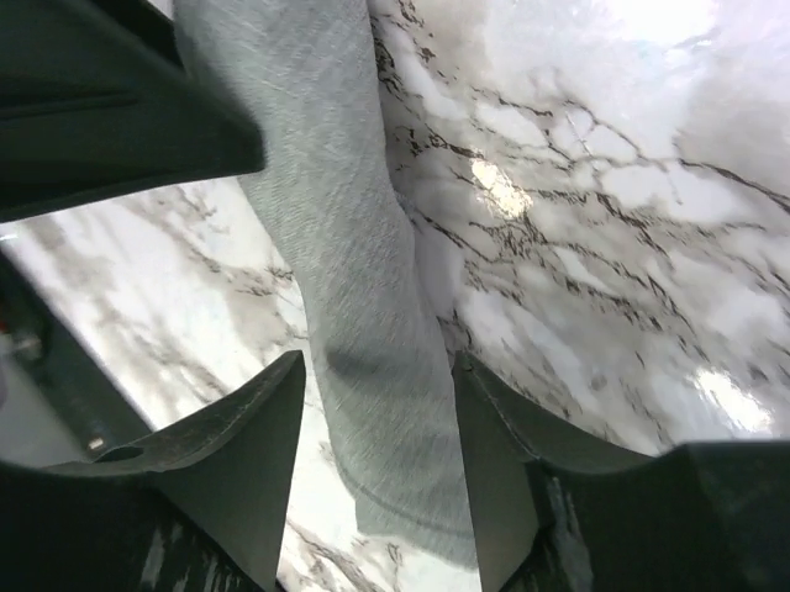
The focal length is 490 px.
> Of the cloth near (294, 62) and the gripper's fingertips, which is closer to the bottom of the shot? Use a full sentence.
The gripper's fingertips are closer to the bottom edge than the cloth near (294, 62).
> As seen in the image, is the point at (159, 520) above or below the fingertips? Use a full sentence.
In the image, the point at (159, 520) is below the fingertips.
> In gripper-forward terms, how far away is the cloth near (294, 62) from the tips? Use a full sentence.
Only counting the approach direction, the cloth near (294, 62) is forward of the fingertip plane by 5.4 cm.
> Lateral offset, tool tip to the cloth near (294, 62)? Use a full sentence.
The left/right displacement of the cloth near (294, 62) relative to the tool tip is 2.2 cm to the left.
